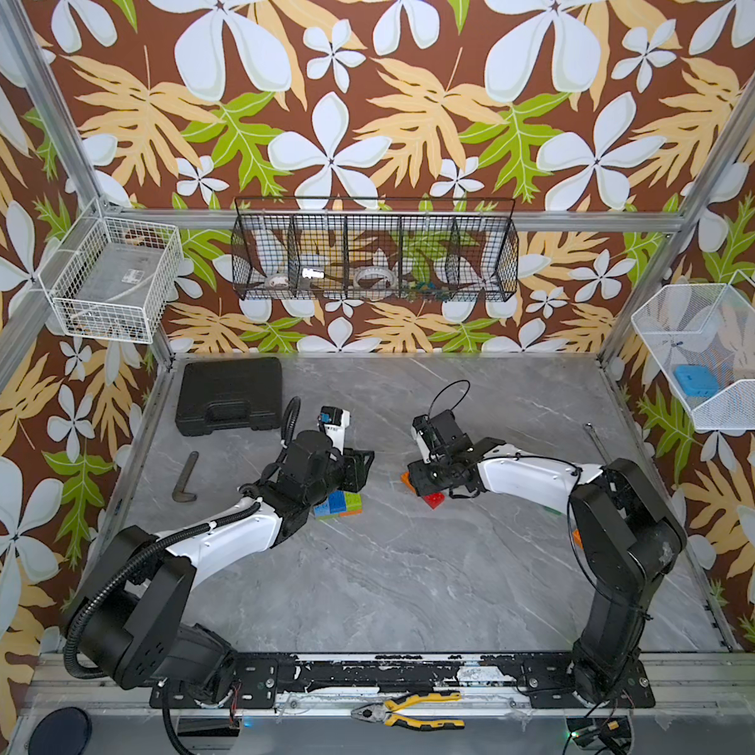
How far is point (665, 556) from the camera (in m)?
0.51
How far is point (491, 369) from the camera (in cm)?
121.5
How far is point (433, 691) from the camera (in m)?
0.75
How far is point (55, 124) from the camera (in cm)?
79.5
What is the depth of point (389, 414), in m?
1.11
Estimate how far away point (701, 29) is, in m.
0.72
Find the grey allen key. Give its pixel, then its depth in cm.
(179, 493), 97.3 cm
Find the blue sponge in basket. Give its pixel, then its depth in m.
(696, 380), 0.824 m
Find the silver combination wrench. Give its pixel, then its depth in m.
(588, 426), 1.091 m
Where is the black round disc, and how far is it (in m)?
(65, 730), 0.697 m
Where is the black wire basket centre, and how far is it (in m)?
(435, 249), 0.986 m
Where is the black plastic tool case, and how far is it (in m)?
(210, 396), 1.055 m
